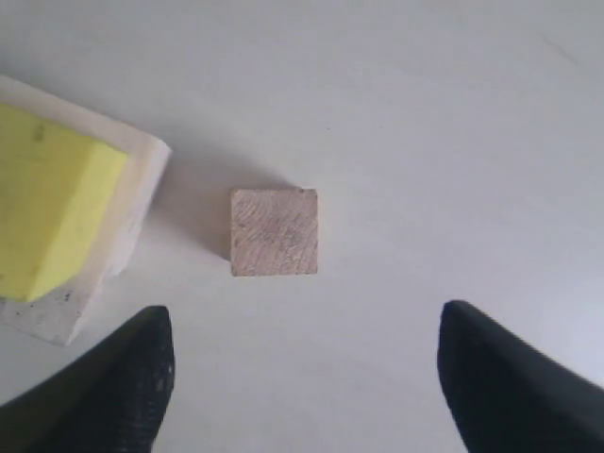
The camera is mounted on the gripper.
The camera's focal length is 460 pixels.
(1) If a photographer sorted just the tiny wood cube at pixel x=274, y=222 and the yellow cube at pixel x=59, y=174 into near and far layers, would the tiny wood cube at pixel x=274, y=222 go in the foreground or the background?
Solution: the background
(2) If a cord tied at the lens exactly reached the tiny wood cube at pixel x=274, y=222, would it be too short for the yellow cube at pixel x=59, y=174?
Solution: no
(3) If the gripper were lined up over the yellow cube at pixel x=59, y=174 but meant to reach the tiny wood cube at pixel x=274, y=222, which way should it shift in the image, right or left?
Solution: right
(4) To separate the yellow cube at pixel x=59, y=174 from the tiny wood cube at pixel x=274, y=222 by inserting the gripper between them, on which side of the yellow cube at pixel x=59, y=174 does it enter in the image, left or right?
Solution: right
